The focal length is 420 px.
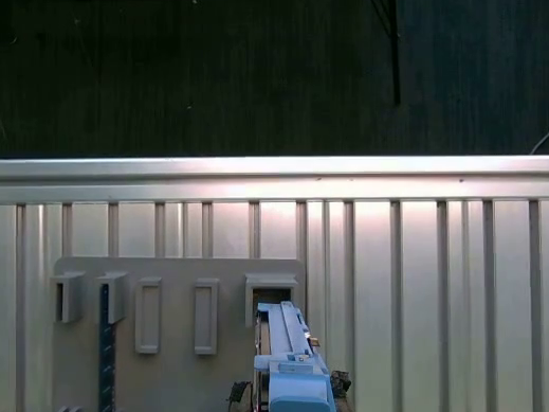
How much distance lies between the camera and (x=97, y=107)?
3.822 ft

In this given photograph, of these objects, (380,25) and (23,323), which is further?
(380,25)

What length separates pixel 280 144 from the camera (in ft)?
3.87

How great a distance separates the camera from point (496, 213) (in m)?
0.36

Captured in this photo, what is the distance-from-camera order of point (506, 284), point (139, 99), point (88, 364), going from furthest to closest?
point (139, 99)
point (506, 284)
point (88, 364)

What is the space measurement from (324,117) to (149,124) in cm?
48.9

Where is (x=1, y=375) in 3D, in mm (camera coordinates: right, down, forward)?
(-229, 142, 335)

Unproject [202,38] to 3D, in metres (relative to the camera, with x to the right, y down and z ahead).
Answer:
(-0.204, -0.471, 1.191)

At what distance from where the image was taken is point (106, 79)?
46.11 inches

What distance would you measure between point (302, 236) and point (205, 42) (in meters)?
0.99

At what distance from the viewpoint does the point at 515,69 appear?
1237 millimetres

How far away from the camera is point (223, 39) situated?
47.01 inches

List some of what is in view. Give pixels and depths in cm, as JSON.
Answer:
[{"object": "fixture", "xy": [177, 390], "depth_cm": 33.0}]

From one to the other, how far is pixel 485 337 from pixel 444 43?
3.605 feet

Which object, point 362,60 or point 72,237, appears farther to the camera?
point 362,60

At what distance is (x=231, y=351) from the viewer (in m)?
0.33

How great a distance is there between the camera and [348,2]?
1221mm

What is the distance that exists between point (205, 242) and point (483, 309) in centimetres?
24.2
